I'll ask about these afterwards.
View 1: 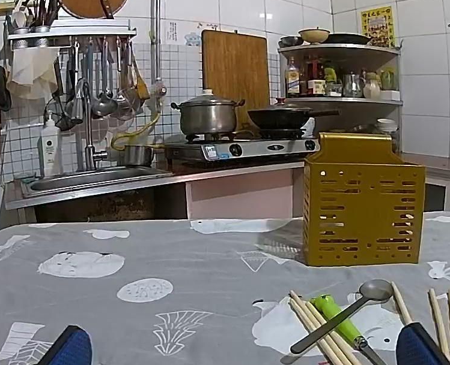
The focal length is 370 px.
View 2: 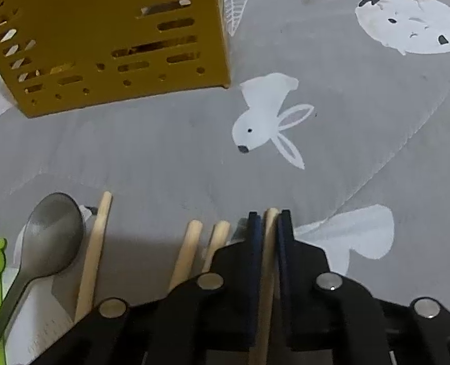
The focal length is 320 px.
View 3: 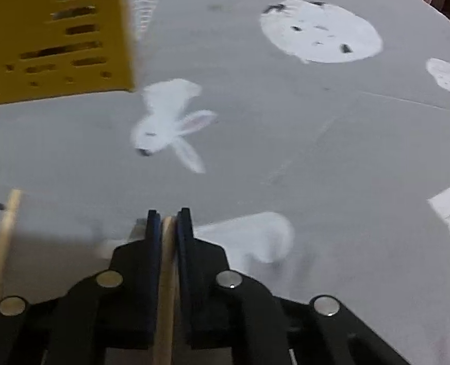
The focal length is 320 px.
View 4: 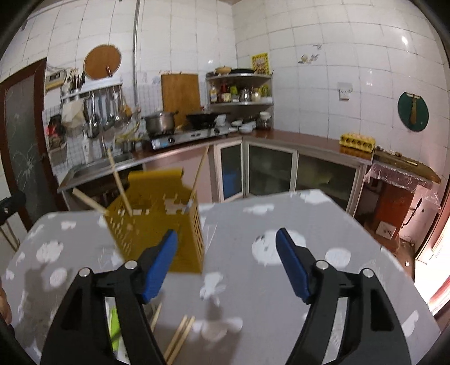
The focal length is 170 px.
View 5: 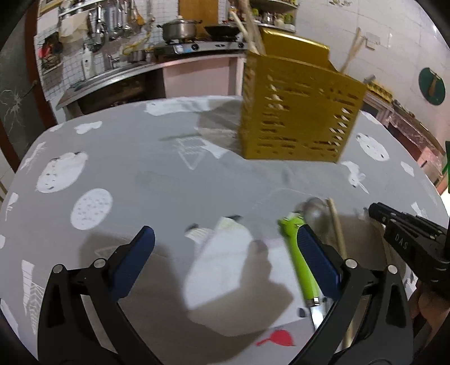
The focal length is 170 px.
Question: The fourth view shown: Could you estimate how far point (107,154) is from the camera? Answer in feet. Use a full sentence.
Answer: The range from the camera to point (107,154) is 3.9 feet.

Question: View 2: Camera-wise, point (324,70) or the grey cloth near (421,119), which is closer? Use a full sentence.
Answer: Between point (324,70) and the grey cloth near (421,119), the one that comes first in depth is the grey cloth near (421,119).

